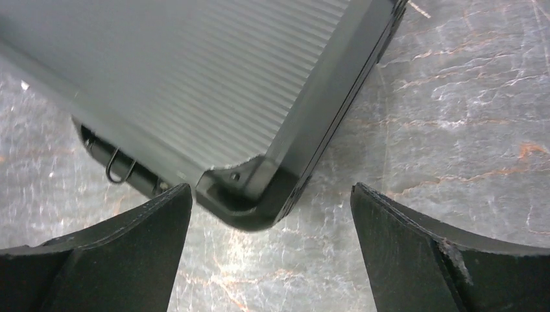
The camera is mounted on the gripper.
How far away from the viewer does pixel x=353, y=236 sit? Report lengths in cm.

24.5 centimeters

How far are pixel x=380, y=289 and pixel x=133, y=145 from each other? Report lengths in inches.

6.7 inches

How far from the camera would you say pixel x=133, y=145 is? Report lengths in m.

0.191 meters

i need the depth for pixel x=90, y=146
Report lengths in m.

0.290 meters

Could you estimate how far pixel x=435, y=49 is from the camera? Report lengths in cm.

23.8 centimeters

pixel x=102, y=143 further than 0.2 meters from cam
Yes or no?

yes

